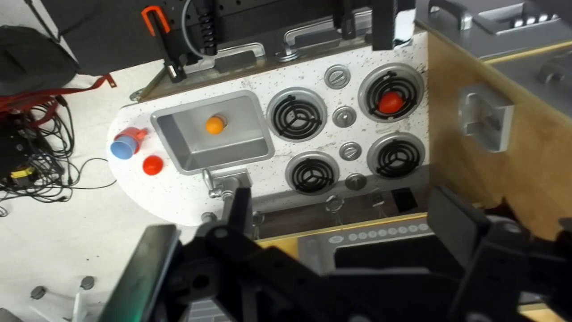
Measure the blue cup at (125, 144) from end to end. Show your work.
Actual size ~ 5.4 cm
Edges: (116, 156), (132, 137)
Size in pixels = sqrt((132 - 116)**2 + (156 - 137)**2) = 25 px
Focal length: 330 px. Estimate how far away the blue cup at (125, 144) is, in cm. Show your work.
Depth = focal length * actual size / size in pixels = 330 * 5.4 / 25 = 71.3 cm
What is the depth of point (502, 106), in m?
0.439
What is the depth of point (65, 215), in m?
1.691
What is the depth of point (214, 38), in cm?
48.4
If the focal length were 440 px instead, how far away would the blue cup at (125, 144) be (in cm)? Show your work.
Depth = focal length * actual size / size in pixels = 440 * 5.4 / 25 = 95.0 cm
